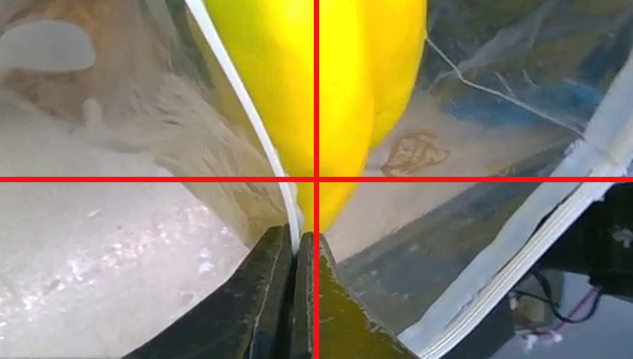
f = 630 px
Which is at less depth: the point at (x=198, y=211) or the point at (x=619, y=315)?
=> The point at (x=198, y=211)
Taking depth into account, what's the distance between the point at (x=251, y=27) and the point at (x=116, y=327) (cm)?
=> 25.9cm
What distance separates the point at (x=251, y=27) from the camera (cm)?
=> 11.2cm
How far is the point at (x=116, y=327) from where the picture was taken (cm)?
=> 33.2cm
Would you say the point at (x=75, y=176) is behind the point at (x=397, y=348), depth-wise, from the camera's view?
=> Yes
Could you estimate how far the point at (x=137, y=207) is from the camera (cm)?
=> 33.5cm
